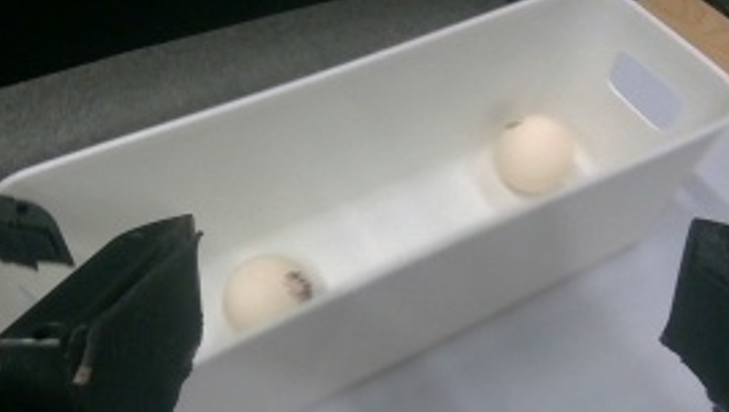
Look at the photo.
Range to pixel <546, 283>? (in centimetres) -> 27.1 cm
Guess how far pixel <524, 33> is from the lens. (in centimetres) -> 27.6 cm
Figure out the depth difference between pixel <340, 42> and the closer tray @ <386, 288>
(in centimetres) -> 121.2 cm
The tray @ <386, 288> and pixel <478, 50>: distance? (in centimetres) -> 13.3 cm
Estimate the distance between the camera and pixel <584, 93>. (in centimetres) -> 30.3 cm
